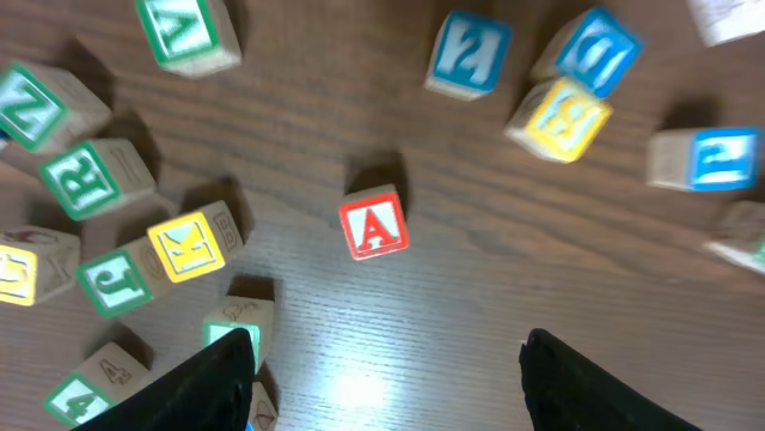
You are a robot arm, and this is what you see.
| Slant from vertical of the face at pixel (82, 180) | 89 deg |
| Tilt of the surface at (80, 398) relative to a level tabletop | 1 deg |
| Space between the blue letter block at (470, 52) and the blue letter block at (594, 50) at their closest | 2.2 cm |
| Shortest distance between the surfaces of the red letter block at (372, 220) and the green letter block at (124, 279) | 10.0 cm |
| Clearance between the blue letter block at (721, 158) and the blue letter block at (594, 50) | 4.8 cm |
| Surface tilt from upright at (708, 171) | 89 deg |
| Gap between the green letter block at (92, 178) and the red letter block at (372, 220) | 10.2 cm |
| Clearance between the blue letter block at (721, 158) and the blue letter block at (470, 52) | 10.2 cm |
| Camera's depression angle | 78 deg |
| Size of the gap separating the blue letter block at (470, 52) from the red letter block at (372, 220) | 5.1 cm |
